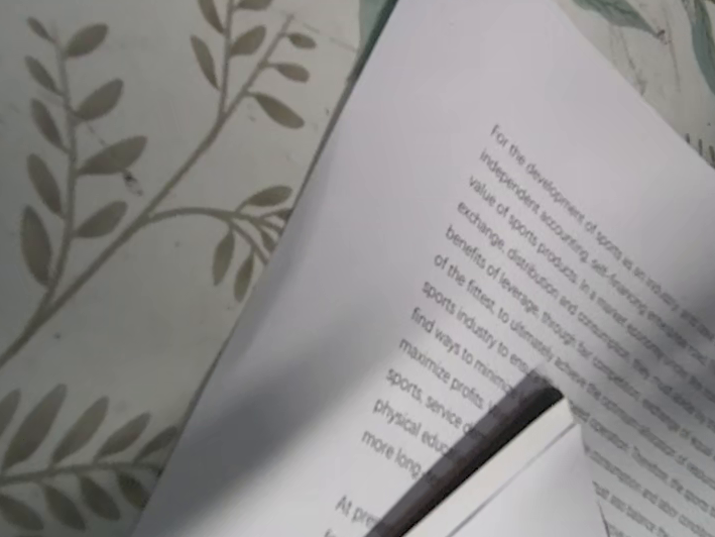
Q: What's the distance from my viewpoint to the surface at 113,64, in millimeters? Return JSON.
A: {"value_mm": 109}
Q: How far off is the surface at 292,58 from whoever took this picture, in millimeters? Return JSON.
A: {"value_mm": 128}
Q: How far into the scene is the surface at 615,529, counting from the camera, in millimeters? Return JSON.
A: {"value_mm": 176}
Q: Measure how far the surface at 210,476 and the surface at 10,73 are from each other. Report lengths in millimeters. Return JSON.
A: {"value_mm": 66}
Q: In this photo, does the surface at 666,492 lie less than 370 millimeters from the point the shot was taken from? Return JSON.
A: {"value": true}
